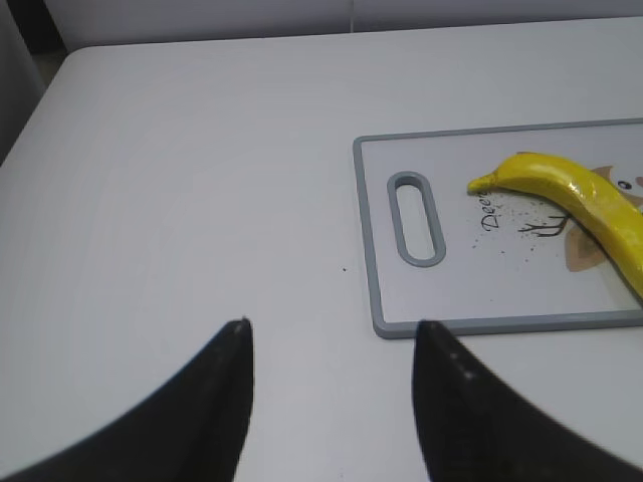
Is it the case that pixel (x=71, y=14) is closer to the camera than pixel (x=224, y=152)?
No.
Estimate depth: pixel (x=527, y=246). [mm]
409 millimeters.
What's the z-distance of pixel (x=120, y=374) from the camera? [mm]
365 millimeters.
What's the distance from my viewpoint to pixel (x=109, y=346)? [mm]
380 millimeters.
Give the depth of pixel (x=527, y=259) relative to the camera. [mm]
401 millimeters.
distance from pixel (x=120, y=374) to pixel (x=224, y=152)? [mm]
244 millimeters.
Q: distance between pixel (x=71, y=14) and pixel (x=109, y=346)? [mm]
468 millimeters.
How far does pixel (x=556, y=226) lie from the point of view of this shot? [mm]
421 millimeters.
